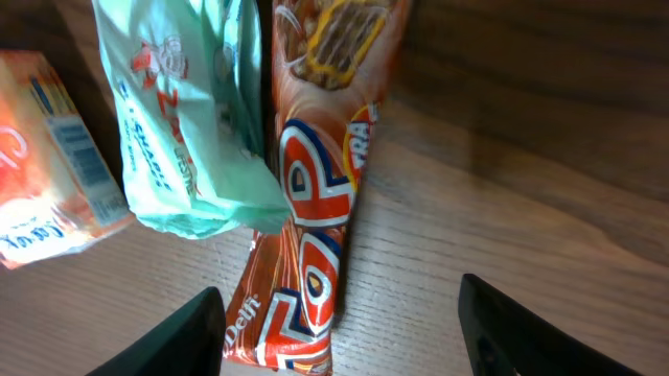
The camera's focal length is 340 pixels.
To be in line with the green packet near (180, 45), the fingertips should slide 41 mm to the left.
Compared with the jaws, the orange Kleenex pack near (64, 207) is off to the left.
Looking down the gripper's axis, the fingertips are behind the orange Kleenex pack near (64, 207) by 35 mm.
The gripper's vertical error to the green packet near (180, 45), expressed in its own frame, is 68 mm up.
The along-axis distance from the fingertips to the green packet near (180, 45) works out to 28 mm.
